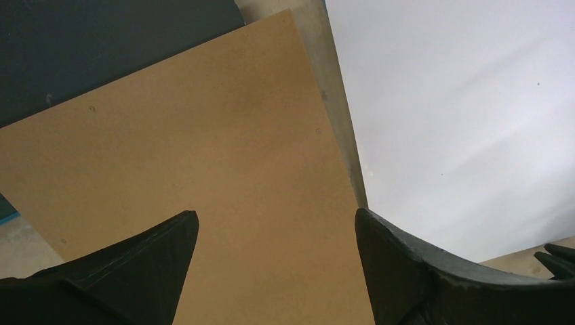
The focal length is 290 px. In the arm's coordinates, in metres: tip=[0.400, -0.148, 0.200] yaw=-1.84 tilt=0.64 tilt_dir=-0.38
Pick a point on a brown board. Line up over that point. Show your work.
Brown board: pixel (200, 135)
Going straight down, the gripper lands at: (270, 161)
Gap right in the picture ~ -0.065 m
Gap up in the picture ~ 0.027 m
Picture right, in the arm's axes = (cos(yaw), sin(yaw)) = (cos(-1.84), sin(-1.84)) = (-0.266, -0.964)
Picture up, in the arm's axes = (-sin(yaw), cos(yaw)) = (0.964, -0.266)
Move = gap right * picture right + gap up * picture up = -0.065 * (-0.266, -0.964) + 0.027 * (0.964, -0.266) = (0.043, 0.055) m
Goal = tip + move = (0.400, -0.148) + (0.043, 0.055) = (0.443, -0.093) m
Length of the move = sqrt(0.043**2 + 0.055**2) = 0.070 m
Lined up before the move (within 0.02 m)? 0.070 >= 0.02, so no
